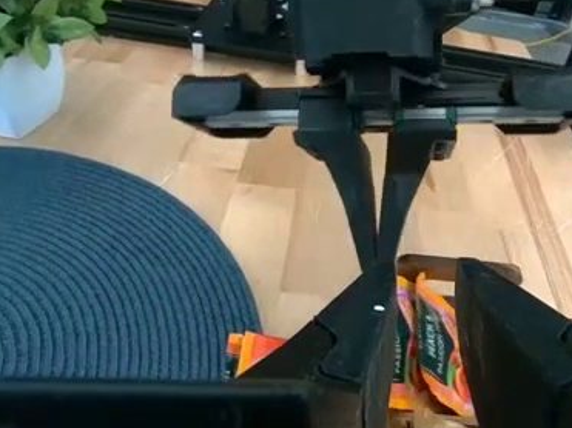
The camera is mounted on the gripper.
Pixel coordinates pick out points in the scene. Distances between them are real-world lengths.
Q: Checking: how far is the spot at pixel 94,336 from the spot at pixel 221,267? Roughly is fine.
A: approx. 8 cm
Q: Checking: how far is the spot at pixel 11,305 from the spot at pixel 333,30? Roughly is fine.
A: approx. 24 cm
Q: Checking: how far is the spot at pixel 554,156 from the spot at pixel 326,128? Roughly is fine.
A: approx. 34 cm
